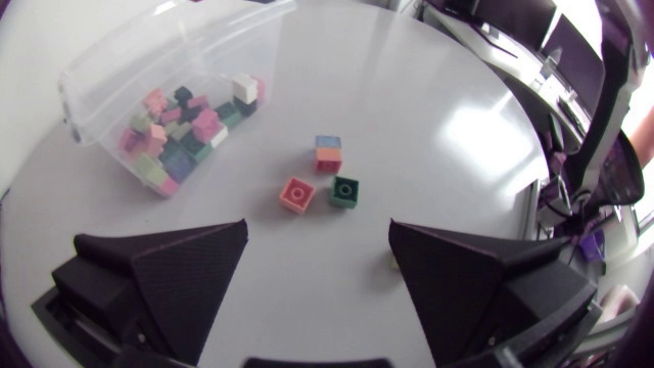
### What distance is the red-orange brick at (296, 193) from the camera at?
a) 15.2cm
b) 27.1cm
b

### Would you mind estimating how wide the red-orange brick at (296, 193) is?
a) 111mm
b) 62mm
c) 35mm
c

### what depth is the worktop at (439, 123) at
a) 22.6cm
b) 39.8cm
b

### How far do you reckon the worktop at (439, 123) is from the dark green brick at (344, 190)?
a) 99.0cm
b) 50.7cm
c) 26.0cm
c

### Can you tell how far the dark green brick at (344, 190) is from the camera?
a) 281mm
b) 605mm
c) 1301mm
a

